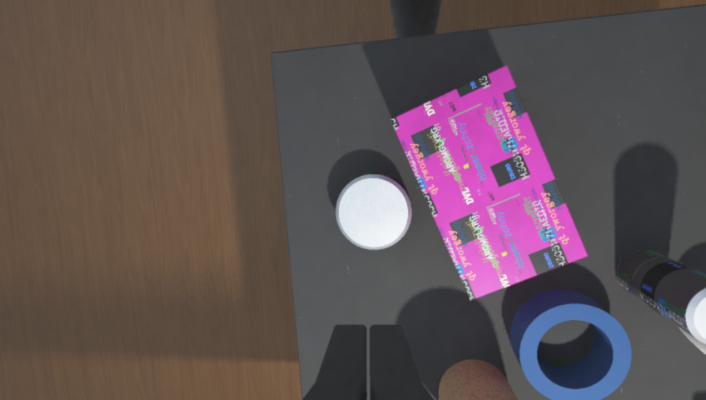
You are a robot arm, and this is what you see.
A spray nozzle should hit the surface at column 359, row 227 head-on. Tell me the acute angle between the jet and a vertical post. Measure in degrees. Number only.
0
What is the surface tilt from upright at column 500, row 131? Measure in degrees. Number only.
90
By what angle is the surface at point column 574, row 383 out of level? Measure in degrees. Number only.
90
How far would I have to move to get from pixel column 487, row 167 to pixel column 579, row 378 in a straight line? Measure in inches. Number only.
10.5
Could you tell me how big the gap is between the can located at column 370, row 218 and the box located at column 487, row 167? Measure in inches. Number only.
0.7
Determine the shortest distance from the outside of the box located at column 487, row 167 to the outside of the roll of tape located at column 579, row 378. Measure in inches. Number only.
2.1
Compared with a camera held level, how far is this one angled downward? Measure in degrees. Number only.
80
